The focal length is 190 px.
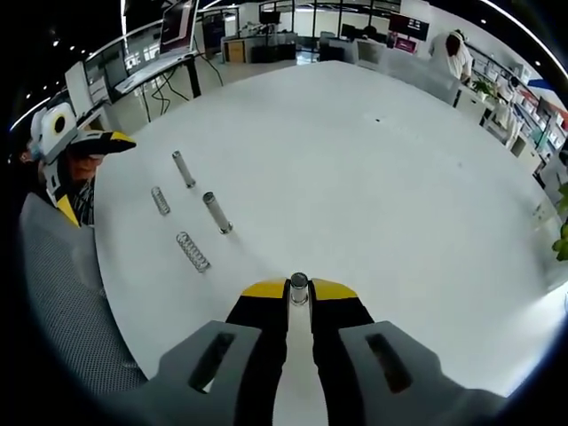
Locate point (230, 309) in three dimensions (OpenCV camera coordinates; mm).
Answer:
(-58, 98, 153)

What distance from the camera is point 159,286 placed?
159 millimetres

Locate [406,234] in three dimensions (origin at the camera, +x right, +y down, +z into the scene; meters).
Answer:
(0.147, 0.037, 0.206)

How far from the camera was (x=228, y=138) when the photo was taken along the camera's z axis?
1.125 feet

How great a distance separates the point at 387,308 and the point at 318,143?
0.288m

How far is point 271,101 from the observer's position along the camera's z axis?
45.1 cm

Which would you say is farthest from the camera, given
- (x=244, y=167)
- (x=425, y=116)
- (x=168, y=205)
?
(x=425, y=116)

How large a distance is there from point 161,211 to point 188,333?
174 millimetres

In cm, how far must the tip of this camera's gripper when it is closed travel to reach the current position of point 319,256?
7.2

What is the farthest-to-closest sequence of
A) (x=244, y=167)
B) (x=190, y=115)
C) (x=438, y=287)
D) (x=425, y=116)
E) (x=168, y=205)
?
(x=425, y=116) > (x=190, y=115) > (x=244, y=167) > (x=168, y=205) > (x=438, y=287)

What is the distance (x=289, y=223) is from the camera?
219 mm

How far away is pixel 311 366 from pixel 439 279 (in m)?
0.175

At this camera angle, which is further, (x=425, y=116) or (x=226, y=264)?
(x=425, y=116)

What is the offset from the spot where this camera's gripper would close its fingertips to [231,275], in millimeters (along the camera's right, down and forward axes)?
(-66, 9, 51)

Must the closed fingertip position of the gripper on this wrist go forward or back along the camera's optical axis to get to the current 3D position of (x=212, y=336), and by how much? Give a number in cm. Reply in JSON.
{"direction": "back", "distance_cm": 7.3}

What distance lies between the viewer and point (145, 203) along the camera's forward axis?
0.236m

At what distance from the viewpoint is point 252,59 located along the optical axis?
3.129m

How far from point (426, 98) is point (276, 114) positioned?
0.745 metres

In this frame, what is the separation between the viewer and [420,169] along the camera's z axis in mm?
297

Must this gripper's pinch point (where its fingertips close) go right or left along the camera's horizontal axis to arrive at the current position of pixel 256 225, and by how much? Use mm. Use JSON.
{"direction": "left", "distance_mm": 44}

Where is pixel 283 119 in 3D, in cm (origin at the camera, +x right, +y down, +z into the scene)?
(-1.8, -19.4, 39.3)

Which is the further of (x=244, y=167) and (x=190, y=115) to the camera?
(x=190, y=115)

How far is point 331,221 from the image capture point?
0.726 ft

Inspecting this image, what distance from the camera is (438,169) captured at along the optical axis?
0.302m

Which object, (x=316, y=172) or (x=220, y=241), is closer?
(x=220, y=241)

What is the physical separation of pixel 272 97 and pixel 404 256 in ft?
1.624

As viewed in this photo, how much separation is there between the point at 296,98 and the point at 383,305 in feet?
1.657
